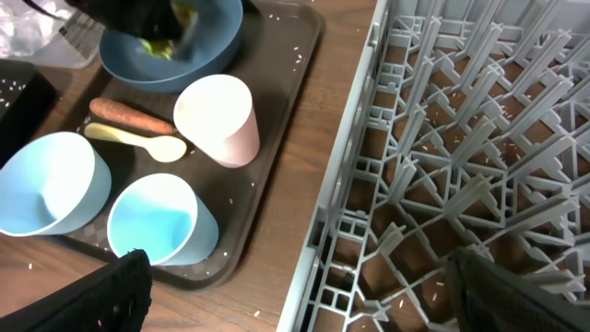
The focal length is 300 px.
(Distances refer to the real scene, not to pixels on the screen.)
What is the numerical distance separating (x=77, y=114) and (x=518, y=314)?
499mm

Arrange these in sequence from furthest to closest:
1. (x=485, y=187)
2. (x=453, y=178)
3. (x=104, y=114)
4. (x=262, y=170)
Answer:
1. (x=104, y=114)
2. (x=262, y=170)
3. (x=453, y=178)
4. (x=485, y=187)

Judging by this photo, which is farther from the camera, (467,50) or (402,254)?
(467,50)

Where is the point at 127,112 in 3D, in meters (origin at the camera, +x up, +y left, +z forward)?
(0.065, 0.208, 0.376)

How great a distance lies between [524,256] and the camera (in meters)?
0.266

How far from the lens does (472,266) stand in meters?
0.082

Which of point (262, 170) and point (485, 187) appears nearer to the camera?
point (485, 187)

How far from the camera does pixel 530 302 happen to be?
0.062 m

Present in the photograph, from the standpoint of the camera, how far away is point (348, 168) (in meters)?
0.270

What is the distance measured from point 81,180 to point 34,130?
0.135 m

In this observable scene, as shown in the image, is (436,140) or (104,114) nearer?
(436,140)

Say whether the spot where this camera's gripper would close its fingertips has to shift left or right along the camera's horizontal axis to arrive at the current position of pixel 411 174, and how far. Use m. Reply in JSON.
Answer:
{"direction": "right", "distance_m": 0.094}

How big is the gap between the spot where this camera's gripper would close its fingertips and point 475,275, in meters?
0.052

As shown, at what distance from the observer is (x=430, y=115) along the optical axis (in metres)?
0.339

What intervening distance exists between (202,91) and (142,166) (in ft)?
0.443

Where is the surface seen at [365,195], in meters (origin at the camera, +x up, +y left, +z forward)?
(-0.033, -0.076, 0.309)

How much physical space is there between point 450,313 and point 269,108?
285 millimetres

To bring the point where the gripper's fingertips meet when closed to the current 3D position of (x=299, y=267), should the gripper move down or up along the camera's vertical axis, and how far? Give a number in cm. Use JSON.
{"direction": "down", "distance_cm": 3.3}

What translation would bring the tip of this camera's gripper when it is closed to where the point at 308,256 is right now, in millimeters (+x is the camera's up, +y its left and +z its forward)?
(-27, -11, 105)

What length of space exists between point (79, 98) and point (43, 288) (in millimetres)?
247

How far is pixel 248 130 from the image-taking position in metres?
0.289

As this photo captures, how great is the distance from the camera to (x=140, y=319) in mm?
89

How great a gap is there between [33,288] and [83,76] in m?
0.302

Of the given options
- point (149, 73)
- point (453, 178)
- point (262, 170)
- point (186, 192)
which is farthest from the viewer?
point (149, 73)

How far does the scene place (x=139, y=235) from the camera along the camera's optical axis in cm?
27.1

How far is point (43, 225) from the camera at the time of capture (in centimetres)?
34.0

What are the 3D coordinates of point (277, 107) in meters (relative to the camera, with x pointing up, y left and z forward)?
(0.071, 0.018, 0.376)
